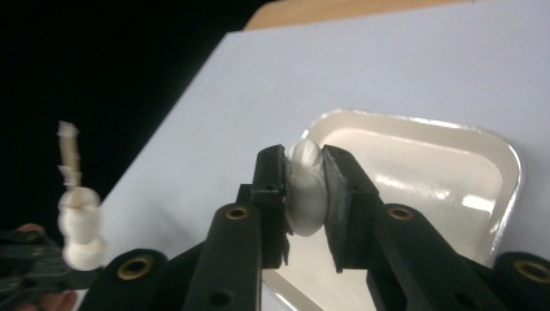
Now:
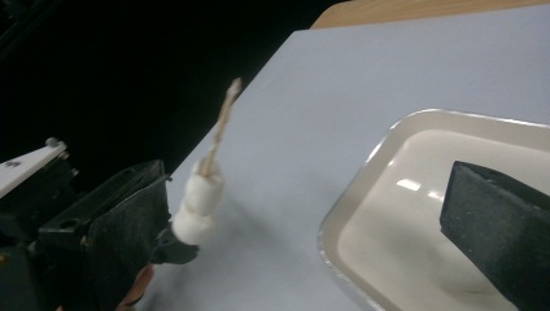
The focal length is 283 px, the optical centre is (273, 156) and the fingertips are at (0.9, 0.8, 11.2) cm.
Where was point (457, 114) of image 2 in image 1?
[359, 113]
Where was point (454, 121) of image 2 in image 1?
[359, 119]
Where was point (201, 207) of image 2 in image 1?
[78, 236]
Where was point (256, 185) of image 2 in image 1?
[185, 194]
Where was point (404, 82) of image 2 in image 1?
[322, 81]
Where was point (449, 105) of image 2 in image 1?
[361, 103]
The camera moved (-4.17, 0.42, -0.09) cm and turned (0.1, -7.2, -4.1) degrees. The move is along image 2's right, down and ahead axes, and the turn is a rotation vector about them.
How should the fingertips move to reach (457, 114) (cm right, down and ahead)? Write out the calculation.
Same point in image 1: (359, 113)
Lens distortion: small
With the camera's turn undone = (359, 113) rotated by (-0.1, 7.2, 4.1) degrees = (403, 119)
Disparity in x = 403 - 457 = -54 px
Pixels from centre = 403 - 273 = 130 px
Depth = (focal length * move right - pixels from centre * move ahead) / disparity = (283 * (-4.17) - 130 * (-0.09)) / (-54) = (-1180.11 - (-11.7)) / (-54) = -1168.41 / (-54) = 21.6 cm
Right of the camera = (x - centre x) * depth / focal length = (457 - 273) * 21.6 / 283 = 14.0 cm
Down from the camera = (y - centre y) * depth / focal length = (114 - 156) * 21.6 / 283 = -3.2 cm
Offset = (right, down, depth) - fingertips = (14.0, -3.2, 21.6) - (0.9, 0.8, 11.2) = (13.1, -4.0, 10.4) cm
Between the fingers? no
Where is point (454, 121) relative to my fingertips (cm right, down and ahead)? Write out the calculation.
Same point in image 1: (359, 119)
Lens distortion: small
With the camera's turn undone = (359, 119) rotated by (-0.1, 7.2, 4.1) degrees = (402, 126)
Disparity in x = 402 - 454 = -52 px
Pixels from centre = 402 - 273 = 129 px
Depth = (focal length * move right - pixels from centre * move ahead) / disparity = (283 * (-4.17) - 129 * (-0.09)) / (-52) = (-1180.11 - (-11.61)) / (-52) = -1168.5 / (-52) = 22.5 cm
Right of the camera: about 14.6 cm
Down from the camera: about -2.8 cm
Offset = (right, down, depth) - fingertips = (14.6, -2.8, 22.5) - (0.9, 0.8, 11.2) = (13.7, -3.6, 11.3) cm
Between the fingers? no
